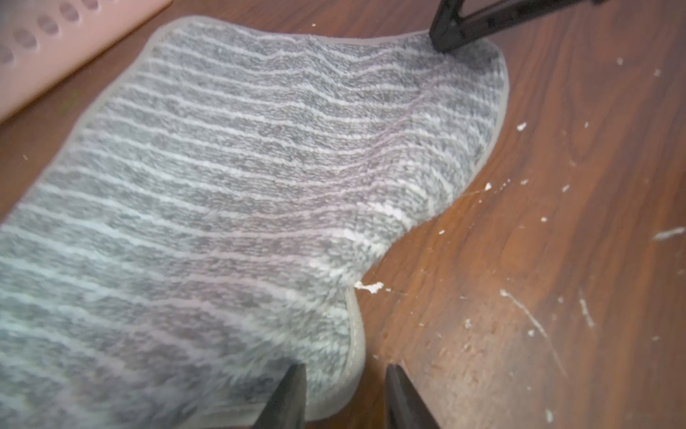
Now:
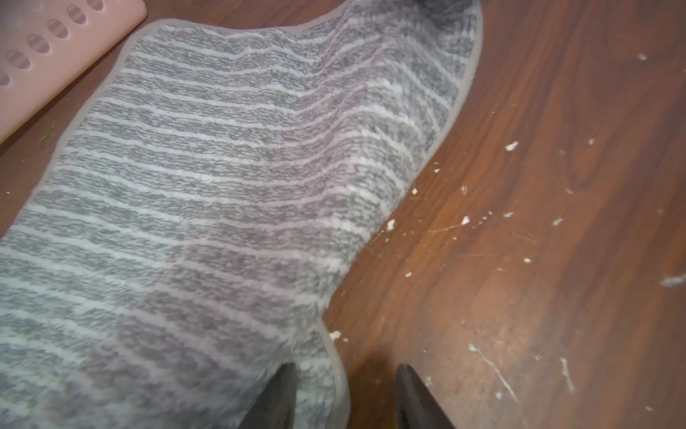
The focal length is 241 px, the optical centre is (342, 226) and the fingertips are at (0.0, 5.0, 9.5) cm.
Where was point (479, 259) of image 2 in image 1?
[503, 218]
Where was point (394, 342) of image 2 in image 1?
[434, 290]
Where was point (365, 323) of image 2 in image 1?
[405, 274]
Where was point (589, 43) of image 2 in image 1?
[577, 47]
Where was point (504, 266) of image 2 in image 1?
[524, 224]
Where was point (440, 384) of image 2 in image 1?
[478, 324]
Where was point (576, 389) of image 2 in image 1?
[595, 324]
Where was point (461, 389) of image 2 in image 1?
[497, 328]
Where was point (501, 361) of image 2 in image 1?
[530, 303]
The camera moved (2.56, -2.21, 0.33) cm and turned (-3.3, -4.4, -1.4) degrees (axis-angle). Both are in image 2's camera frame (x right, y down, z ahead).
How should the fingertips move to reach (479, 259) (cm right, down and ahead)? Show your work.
Same point in image 1: (503, 218)
Lens distortion: small
Corrected for the turn = (503, 218) rotated by (3.3, 4.4, 1.4) degrees = (532, 208)
Parallax in x = 532 - 479 = 53 px
Pixels from centre = 532 - 342 = 190 px
Depth = (focal length * move right - pixels from centre * move ahead) / parallax = (241 * 2.56 - 190 * 0.33) / 53 = (616.96 - 62.7) / 53 = 554.26 / 53 = 10.5 cm
Right of the camera = (x - centre x) * depth / focal length = (479 - 342) * 10.5 / 241 = 6.0 cm
Down from the camera = (y - centre y) * depth / focal length = (259 - 226) * 10.5 / 241 = 1.4 cm
From the fingertips = (right, down, depth) - fingertips = (6.0, 1.4, 10.5) - (0.0, 5.0, 9.5) = (6.0, -3.6, 1.0) cm
Between the fingers? no
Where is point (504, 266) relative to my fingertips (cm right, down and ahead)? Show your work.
Same point in image 1: (524, 224)
Lens distortion: small
Corrected for the turn = (524, 224) rotated by (3.3, 4.4, 1.4) degrees = (555, 214)
Parallax in y = 214 - 266 = -52 px
Pixels from centre = 214 - 226 = -12 px
Depth = (focal length * move down - pixels from centre * move ahead) / parallax = (241 * (-2.21) - (-12) * 0.33) / (-52) = (-532.61 - (-3.96)) / (-52) = -528.65 / (-52) = 10.2 cm
Right of the camera = (x - centre x) * depth / focal length = (504 - 342) * 10.2 / 241 = 6.9 cm
Down from the camera = (y - centre y) * depth / focal length = (266 - 226) * 10.2 / 241 = 1.7 cm
From the fingertips = (right, down, depth) - fingertips = (6.9, 1.7, 10.2) - (0.0, 5.0, 9.5) = (6.9, -3.3, 0.7) cm
Between the fingers? no
